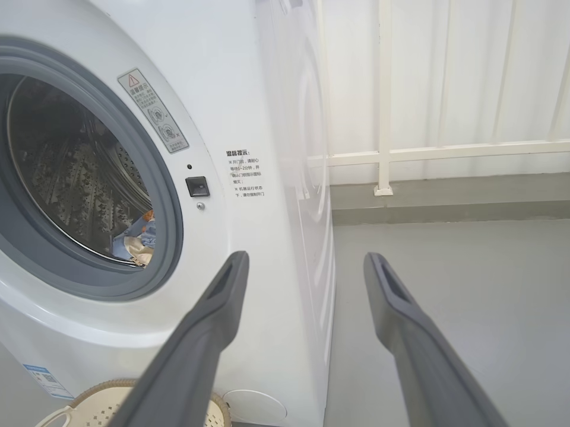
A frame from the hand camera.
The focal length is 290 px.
Operator: Which is the far one, the spot at pixel [263, 77] or the white railing seen at [452, 148]?
Robot: The white railing seen at [452, 148].
Operator: How far from the camera would you say the spot at pixel [472, 228] is (cm)?
Robot: 90 centimetres.
Operator: Quick sanity check: the spot at pixel [494, 252] more than 200 centimetres out from the camera?
Robot: Nope.
Operator: Please estimate how far the spot at pixel [170, 50] lies from the white railing seen at [452, 148]. Measure in cm.
Robot: 94 centimetres.
Operator: How far is the spot at pixel [461, 18] from where the picture was taken (cm)?
Robot: 79 centimetres.
Operator: Any idea how far the spot at pixel [231, 303] is from the spot at pixel [398, 35] (cm)?
Robot: 102 centimetres.
Operator: Which lies at a shorter distance from the camera: the spot at pixel [170, 50] or the spot at pixel [231, 303]?
Robot: The spot at pixel [231, 303].
